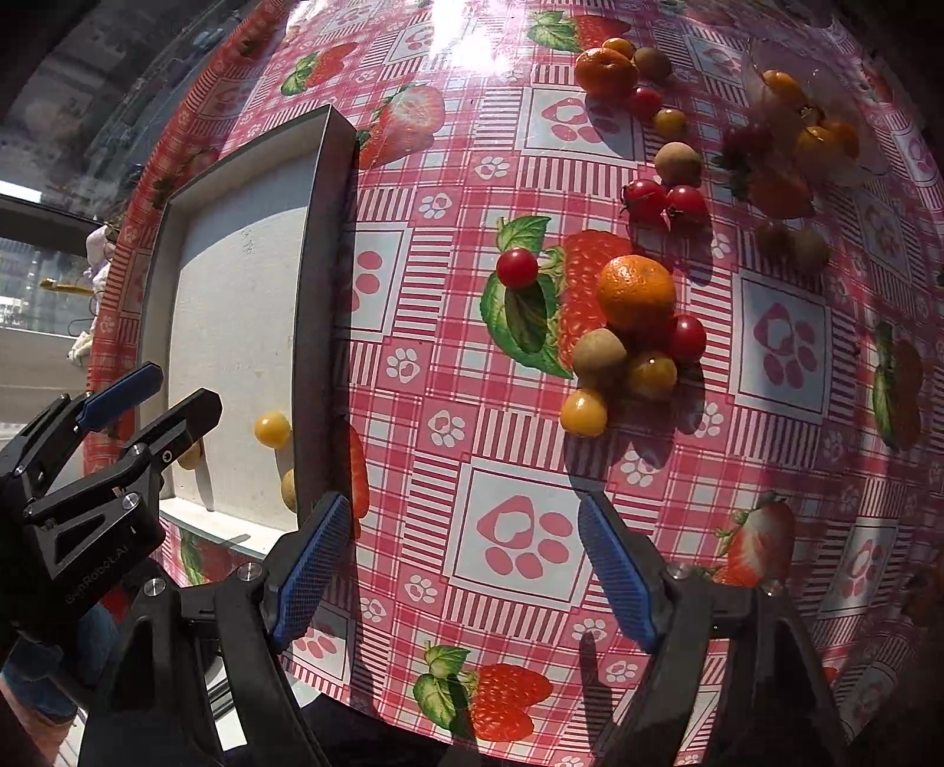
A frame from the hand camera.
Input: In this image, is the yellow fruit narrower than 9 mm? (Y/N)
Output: N
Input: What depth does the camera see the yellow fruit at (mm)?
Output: 149
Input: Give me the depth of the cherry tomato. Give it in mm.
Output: 157
